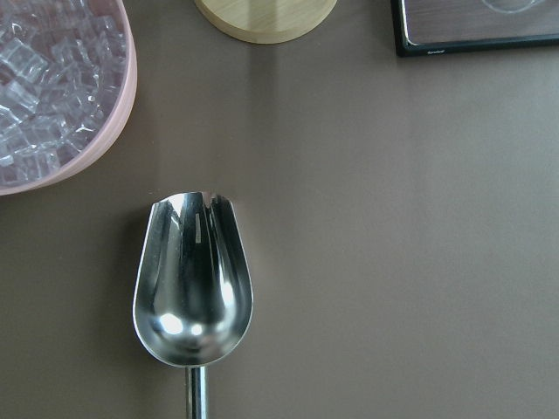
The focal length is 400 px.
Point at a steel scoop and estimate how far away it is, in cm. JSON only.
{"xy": [193, 294], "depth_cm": 34.2}
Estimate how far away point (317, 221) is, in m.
0.372
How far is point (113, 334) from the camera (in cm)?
36.3
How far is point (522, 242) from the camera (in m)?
0.375
